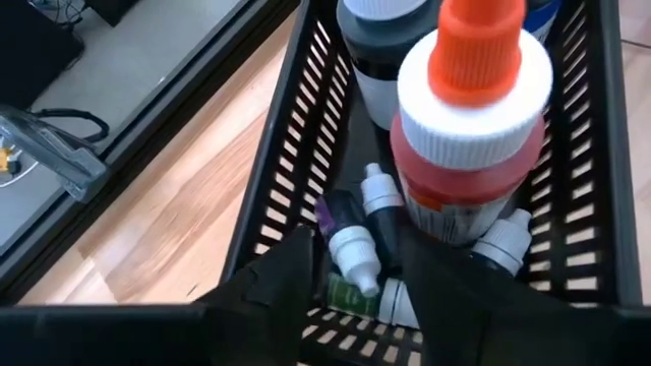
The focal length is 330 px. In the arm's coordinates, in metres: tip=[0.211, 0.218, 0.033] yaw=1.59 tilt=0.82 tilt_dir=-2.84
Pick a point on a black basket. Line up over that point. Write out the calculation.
Black basket: at (267, 207)
Where the gripper would land: (364, 250)
Gap right in the image ≈ -0.034 m
Gap up in the image ≈ 0.015 m
Image right, in the arm's axes = (cos(yaw), sin(yaw)) = (cos(1.59), sin(1.59)) = (-0.019, 1.000)
Image up, in the arm's axes = (-sin(yaw), cos(yaw)) = (-1.000, -0.019)
Move = gap right × image right + gap up × image up = -0.034 × (-0.019, 1.000) + 0.015 × (-1.000, -0.019) = (-0.014, -0.034) m
Goal = tip + move = (0.211, 0.218) + (-0.014, -0.034) = (0.197, 0.184) m
Distance to move = √((-0.014)² + (-0.034)²) = 0.037 m
Already lined up (within 0.02 m)? 0.037 ≥ 0.02, so no
